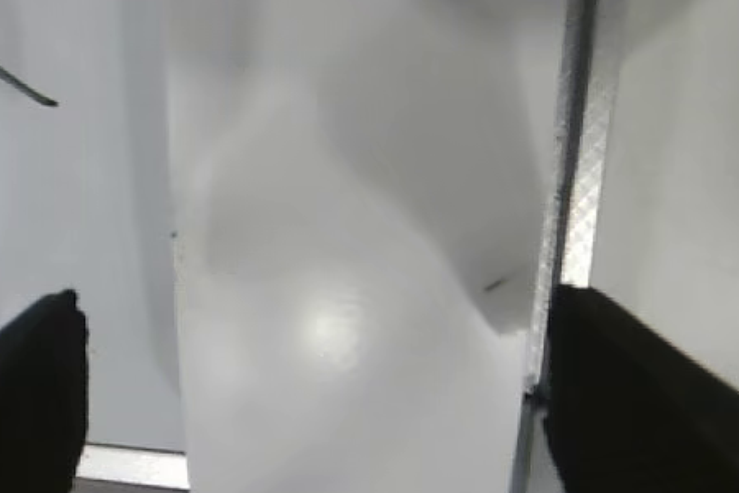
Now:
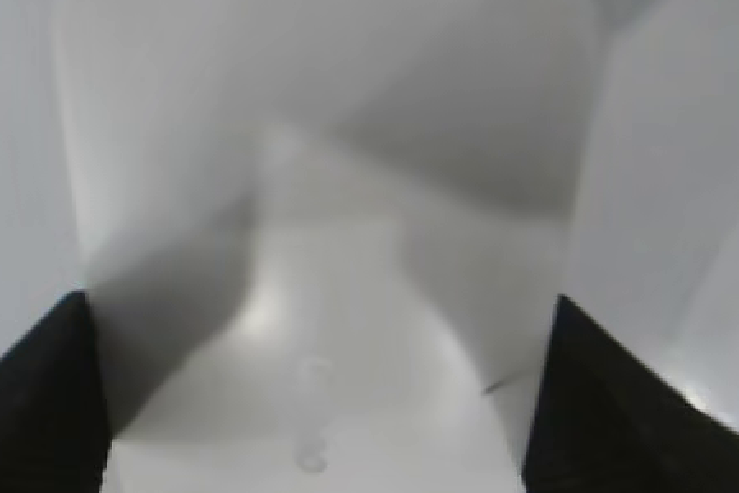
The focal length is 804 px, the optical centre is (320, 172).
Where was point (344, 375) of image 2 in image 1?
out of view
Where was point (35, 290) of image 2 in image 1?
out of view
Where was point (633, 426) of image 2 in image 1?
on the gripper
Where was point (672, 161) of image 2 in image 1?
out of view
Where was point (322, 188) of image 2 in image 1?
out of view
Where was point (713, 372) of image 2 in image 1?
out of view
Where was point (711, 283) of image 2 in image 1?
out of view
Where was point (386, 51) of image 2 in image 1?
out of view
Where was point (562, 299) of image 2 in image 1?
on the gripper
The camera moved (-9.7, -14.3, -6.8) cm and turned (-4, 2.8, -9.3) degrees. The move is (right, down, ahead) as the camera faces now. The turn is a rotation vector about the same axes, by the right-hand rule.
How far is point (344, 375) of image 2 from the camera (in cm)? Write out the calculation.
Same point in image 1: out of view, so can't triangulate
Estimated depth ≈ 11.0 cm
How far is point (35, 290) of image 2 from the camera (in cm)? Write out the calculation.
Same point in image 1: out of view, so can't triangulate
Estimated depth ≈ 21.6 cm
